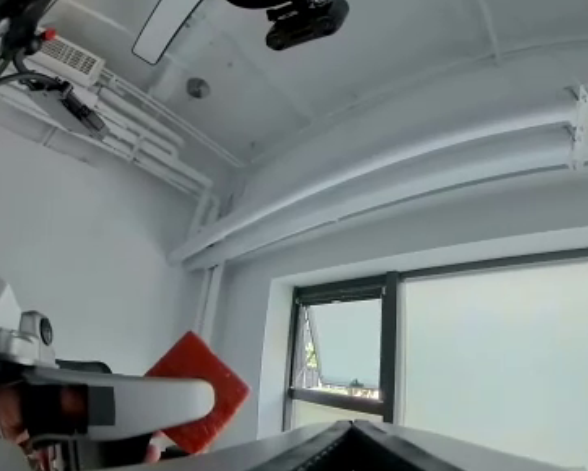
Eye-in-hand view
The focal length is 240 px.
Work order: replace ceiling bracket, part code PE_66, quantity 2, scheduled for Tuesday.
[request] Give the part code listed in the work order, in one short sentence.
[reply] The part code is PE_66.
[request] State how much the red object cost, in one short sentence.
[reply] The photo can't show what the red object cost.
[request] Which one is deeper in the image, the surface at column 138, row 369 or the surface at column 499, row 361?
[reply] the surface at column 138, row 369
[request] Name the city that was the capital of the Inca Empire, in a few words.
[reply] Cusco, in modern Peru
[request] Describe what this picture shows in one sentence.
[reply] An upward-tilted view of a pale room shows a red, square-looking object beside a light grey rounded gripper part, with white pipes along the walls, a dark-framed window and a grey ceiling.
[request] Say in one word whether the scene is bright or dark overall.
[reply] Bright
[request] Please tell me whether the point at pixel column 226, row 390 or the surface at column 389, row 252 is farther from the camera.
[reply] the surface at column 389, row 252
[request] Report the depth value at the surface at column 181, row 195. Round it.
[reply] 2.7 m
